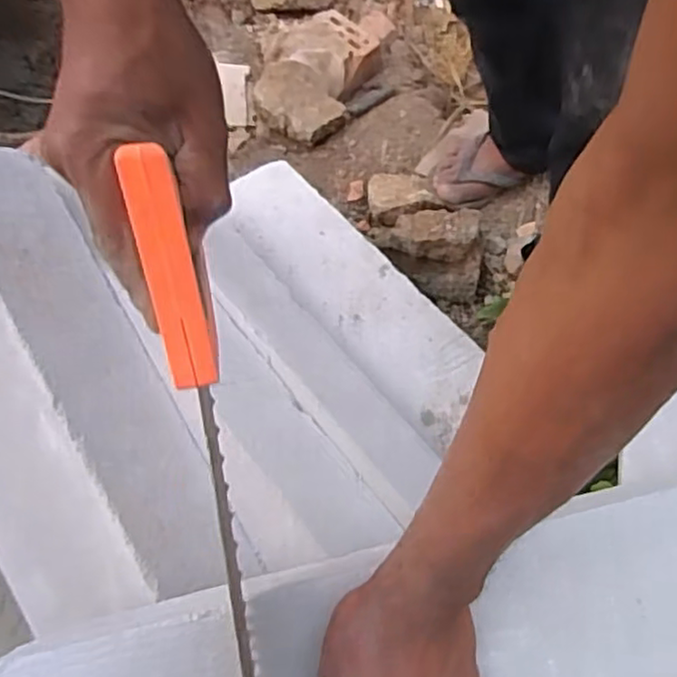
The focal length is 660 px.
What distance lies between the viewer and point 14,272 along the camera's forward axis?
604 mm

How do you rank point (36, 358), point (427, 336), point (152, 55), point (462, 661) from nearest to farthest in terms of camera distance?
point (152, 55) < point (462, 661) < point (36, 358) < point (427, 336)

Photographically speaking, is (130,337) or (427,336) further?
(427,336)

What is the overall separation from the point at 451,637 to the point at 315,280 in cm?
55.3

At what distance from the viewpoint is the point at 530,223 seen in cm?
101.3

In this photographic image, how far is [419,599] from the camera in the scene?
0.359 m

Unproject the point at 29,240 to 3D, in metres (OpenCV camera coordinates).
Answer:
(-0.250, -0.076, 0.632)

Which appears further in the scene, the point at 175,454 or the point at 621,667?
the point at 175,454

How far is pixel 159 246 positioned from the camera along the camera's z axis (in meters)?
0.337

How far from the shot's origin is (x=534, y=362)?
27.0 centimetres

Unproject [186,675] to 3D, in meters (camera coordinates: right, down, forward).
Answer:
(-0.086, 0.200, 0.391)

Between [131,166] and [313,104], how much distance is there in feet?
2.804

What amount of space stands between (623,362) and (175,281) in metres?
0.215

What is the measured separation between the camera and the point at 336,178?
1107 millimetres

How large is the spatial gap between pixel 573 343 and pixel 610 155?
70mm

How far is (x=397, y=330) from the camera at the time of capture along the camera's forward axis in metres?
0.819

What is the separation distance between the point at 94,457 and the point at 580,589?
38.1cm

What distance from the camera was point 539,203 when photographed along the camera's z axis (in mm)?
1030

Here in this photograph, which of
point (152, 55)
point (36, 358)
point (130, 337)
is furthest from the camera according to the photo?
point (130, 337)

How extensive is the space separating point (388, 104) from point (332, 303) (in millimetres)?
474

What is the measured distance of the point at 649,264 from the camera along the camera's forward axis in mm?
219

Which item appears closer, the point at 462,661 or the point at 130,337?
the point at 462,661

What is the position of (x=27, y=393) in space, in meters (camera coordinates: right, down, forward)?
(-0.233, 0.048, 0.569)
